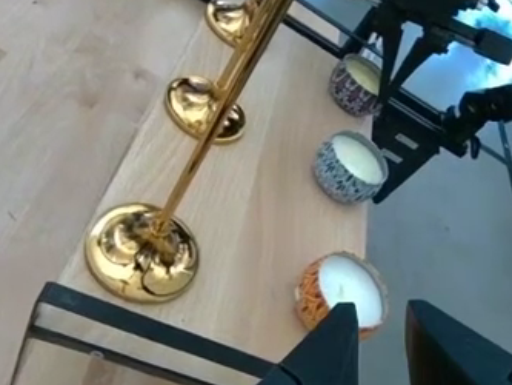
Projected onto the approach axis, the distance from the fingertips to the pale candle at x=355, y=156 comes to 0.33 metres.
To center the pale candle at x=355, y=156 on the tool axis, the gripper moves 0.01 metres right and 0.03 metres down.
